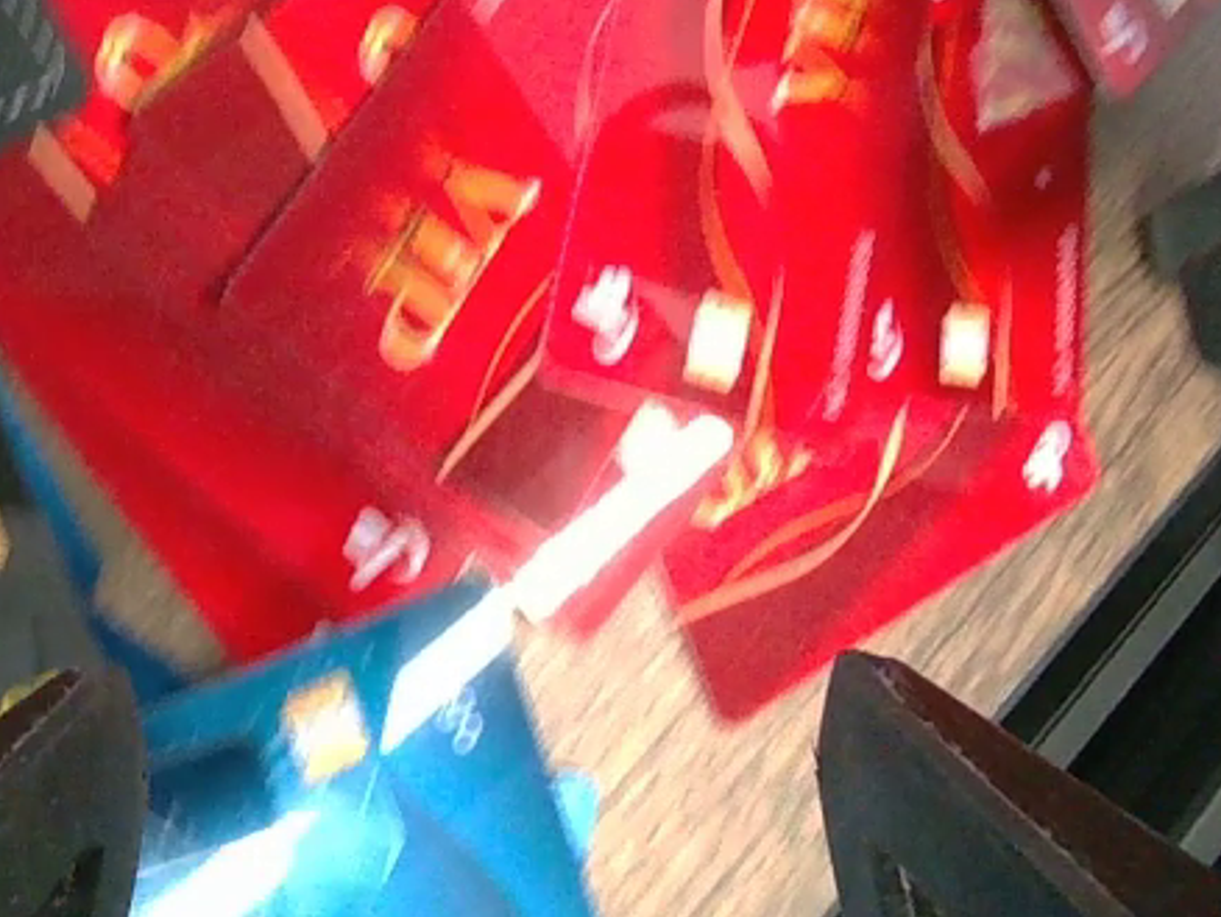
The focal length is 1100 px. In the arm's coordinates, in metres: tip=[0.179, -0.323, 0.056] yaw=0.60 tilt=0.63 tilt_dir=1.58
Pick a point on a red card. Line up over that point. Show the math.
Red card: pixel (784, 586)
Where the gripper would land: (349, 636)
Gap right in the picture ≈ 0.066 m
Gap up in the picture ≈ 0.001 m
Picture right, in the arm's axes = (cos(yaw), sin(yaw)) = (cos(0.60), sin(0.60)) = (0.825, 0.565)
Picture up, in the arm's axes = (-sin(yaw), cos(yaw)) = (-0.565, 0.825)
Move = gap right · picture right + gap up · picture up = 0.066 · (0.825, 0.565) + 0.001 · (-0.565, 0.825) = (0.054, 0.038) m
Target = tip + move = (0.179, -0.323) + (0.054, 0.038) = (0.233, -0.285) m
Distance to move = √(0.054² + 0.038²) = 0.066 m
Lined up before the move (within 0.02 m)? 0.066 ≥ 0.02, so no
